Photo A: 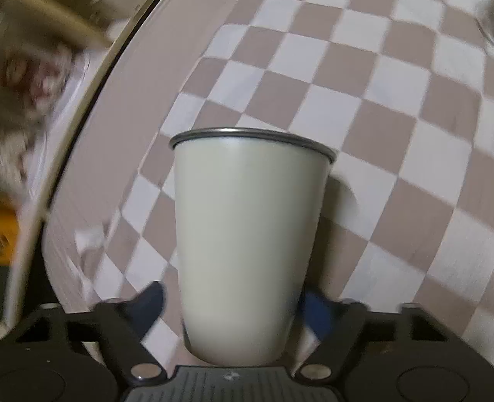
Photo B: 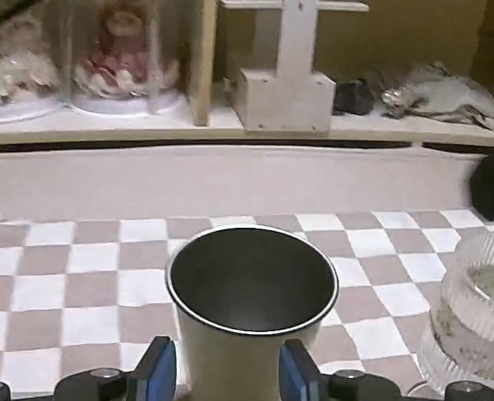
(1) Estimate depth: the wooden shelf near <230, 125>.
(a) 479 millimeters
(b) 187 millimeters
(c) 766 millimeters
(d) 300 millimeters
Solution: c
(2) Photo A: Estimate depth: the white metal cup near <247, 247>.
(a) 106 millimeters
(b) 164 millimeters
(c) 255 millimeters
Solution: a
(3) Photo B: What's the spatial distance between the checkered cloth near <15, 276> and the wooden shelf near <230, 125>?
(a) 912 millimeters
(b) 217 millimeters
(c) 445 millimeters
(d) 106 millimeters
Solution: c
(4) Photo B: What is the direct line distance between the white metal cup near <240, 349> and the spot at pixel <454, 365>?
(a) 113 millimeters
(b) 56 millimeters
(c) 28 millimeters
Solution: a
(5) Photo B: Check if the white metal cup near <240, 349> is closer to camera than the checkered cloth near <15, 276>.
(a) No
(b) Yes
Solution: b
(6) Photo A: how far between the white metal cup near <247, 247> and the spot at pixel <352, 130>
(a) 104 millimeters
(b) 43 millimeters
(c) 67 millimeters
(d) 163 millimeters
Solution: a
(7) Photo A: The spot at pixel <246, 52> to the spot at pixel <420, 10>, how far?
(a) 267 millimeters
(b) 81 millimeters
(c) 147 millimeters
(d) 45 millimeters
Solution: c
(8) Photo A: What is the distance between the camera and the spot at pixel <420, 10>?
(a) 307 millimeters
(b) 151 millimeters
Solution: b
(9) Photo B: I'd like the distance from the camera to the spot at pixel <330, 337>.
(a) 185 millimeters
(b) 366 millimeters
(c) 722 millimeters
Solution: b
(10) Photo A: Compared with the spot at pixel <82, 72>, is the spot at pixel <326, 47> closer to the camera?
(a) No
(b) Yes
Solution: b
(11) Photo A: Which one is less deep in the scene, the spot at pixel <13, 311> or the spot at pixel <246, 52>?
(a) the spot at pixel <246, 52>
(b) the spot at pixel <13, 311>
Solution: a
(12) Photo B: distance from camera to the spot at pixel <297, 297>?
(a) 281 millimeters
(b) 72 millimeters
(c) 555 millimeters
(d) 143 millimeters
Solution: a
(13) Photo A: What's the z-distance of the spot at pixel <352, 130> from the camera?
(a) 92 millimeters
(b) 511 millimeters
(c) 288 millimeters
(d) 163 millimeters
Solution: d
